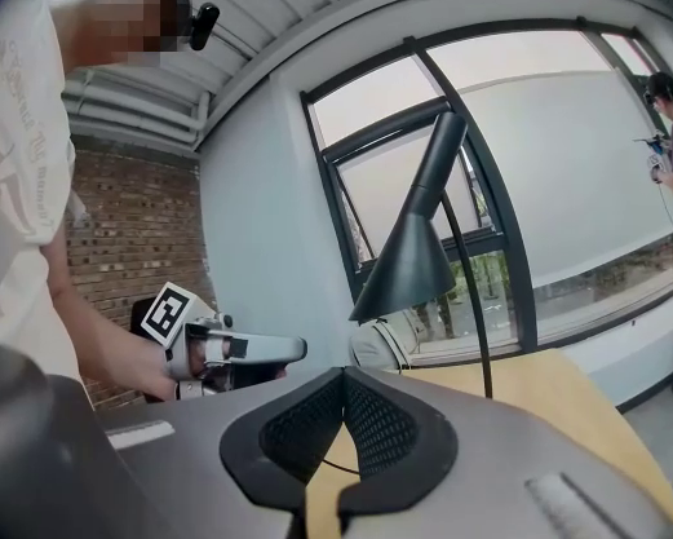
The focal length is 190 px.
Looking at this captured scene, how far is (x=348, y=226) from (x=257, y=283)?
68.4 centimetres

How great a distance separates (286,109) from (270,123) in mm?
141

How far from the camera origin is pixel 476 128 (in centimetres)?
75.9

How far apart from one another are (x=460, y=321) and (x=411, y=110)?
4.290 feet

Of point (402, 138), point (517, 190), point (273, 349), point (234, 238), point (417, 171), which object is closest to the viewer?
point (273, 349)

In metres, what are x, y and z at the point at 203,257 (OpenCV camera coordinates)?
(-1.122, -0.101, 1.481)

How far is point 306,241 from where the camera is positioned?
1017mm

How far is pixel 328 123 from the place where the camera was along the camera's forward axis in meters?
1.306

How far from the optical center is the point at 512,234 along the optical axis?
741 mm

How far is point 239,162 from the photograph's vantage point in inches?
49.16

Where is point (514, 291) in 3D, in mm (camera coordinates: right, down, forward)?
(930, 112, 800)

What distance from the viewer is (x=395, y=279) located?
225mm

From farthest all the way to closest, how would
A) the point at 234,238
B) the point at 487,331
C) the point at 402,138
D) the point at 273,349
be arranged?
1. the point at 234,238
2. the point at 402,138
3. the point at 487,331
4. the point at 273,349

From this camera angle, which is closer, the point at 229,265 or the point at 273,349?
the point at 273,349

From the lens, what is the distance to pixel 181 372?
0.523ft

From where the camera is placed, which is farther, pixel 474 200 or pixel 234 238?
pixel 234 238

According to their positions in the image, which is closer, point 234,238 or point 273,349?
point 273,349

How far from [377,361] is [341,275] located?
512mm

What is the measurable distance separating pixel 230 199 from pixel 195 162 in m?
0.799

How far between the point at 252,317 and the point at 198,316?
1.200 m

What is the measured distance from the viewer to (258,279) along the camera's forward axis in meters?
1.213

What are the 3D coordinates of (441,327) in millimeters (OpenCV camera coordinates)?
(667, 371, 1126)

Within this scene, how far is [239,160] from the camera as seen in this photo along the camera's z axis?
124.7 cm
